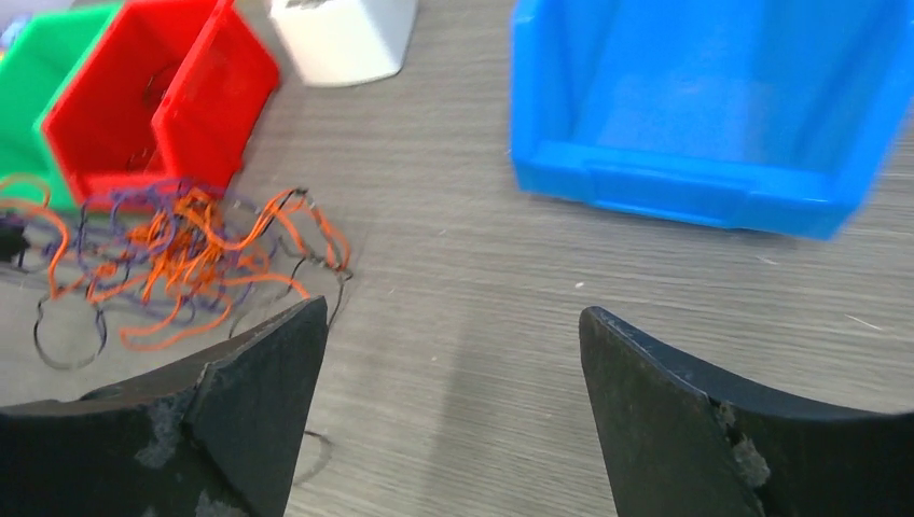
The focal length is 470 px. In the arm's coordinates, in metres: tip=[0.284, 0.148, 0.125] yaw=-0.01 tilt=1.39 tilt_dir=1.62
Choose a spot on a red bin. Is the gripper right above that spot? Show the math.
Red bin: at (143, 105)
Going straight down, the gripper lands at: (515, 392)
Gap right in the picture: about -0.309 m
Gap up in the picture: about 0.257 m
Picture right, in the arm's axes = (cos(yaw), sin(yaw)) = (cos(-0.01), sin(-0.01)) = (1.000, -0.010)
Picture up, in the arm's axes = (-sin(yaw), cos(yaw)) = (0.010, 1.000)
Move = gap right * picture right + gap up * picture up = -0.309 * (1.000, -0.010) + 0.257 * (0.010, 1.000) = (-0.306, 0.260) m
Goal = tip + move = (0.284, 0.148) + (-0.306, 0.260) = (-0.022, 0.408) m
Distance to move = sqrt((-0.306)^2 + 0.260^2) = 0.402 m
Lined up (within 0.02 m)? 0.402 >= 0.02, so no
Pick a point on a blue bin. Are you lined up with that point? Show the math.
Blue bin: at (709, 110)
Going straight down, the gripper lands at: (515, 392)
Gap right in the picture: about 0.130 m
Gap up in the picture: about 0.161 m
Picture right, in the arm's axes = (cos(yaw), sin(yaw)) = (cos(-0.01), sin(-0.01)) = (1.000, -0.010)
Picture up, in the arm's axes = (-sin(yaw), cos(yaw)) = (0.010, 1.000)
Move = gap right * picture right + gap up * picture up = 0.130 * (1.000, -0.010) + 0.161 * (0.010, 1.000) = (0.132, 0.160) m
Goal = tip + move = (0.284, 0.148) + (0.132, 0.160) = (0.416, 0.308) m
Distance to move = sqrt(0.132^2 + 0.160^2) = 0.207 m
Lined up (within 0.02 m)? 0.207 >= 0.02, so no
